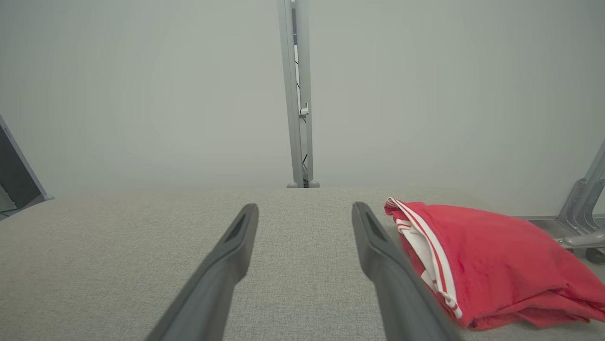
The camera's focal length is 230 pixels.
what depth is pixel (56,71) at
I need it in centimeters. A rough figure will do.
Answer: 68 cm
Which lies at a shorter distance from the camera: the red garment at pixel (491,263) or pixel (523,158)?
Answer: the red garment at pixel (491,263)
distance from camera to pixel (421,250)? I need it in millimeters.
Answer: 268 mm
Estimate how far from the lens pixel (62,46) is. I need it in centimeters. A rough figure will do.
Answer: 65 cm
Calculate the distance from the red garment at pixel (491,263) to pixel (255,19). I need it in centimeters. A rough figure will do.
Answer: 74 cm
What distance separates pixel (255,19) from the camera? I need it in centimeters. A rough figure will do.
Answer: 63 cm
